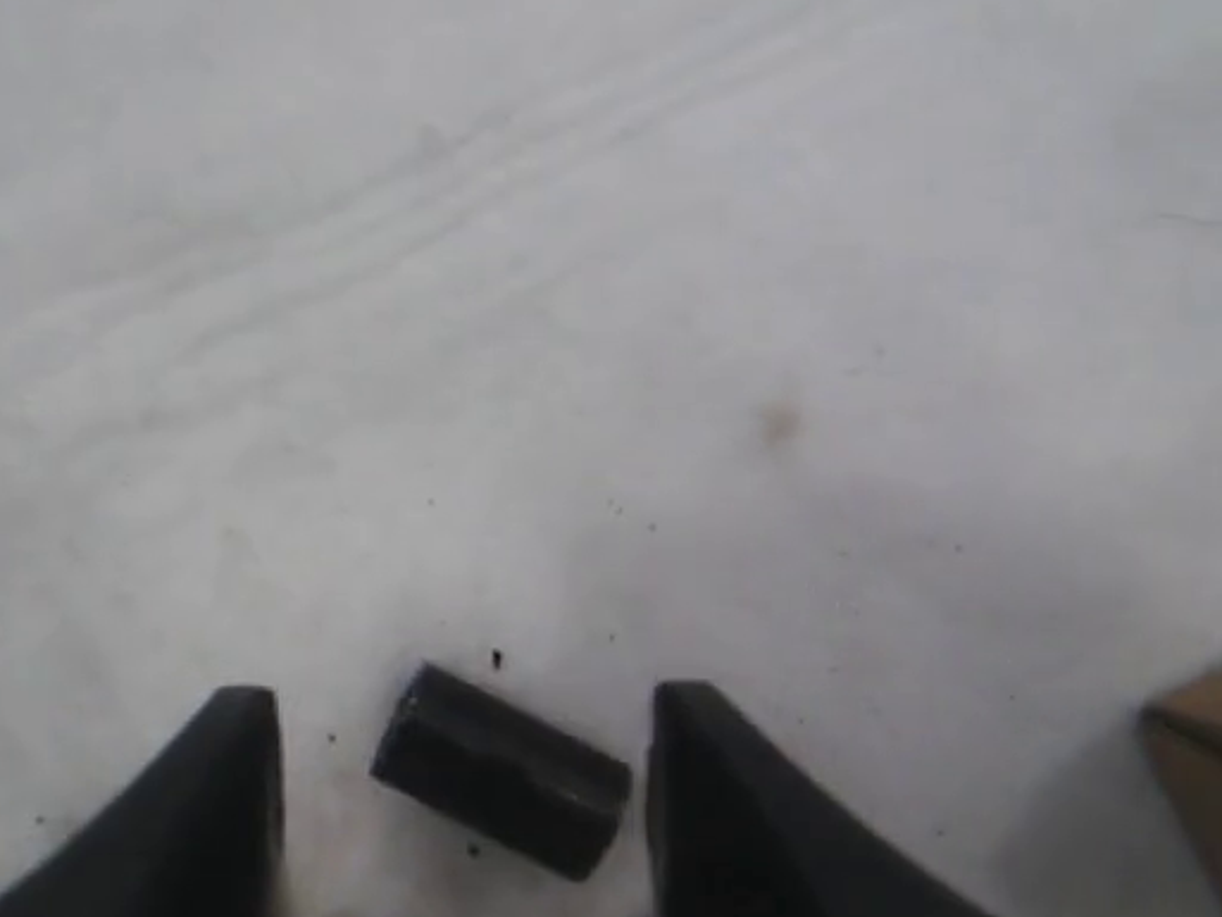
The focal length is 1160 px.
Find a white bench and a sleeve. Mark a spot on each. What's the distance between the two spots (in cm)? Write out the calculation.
White bench: pixel (418, 208), depth ~ 17.6 cm
Sleeve: pixel (501, 772), depth ~ 16.5 cm
Difference across the image ~ 8.3 cm
Depth difference = 17.6 - 16.5 = 1.1 cm
Distance = sqrt(difference across the image**2 + depth difference**2) = sqrt(8.3**2 + 1.1**2) = 8.4 cm
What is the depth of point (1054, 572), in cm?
17.8
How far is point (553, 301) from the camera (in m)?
0.177
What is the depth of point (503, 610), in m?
0.177
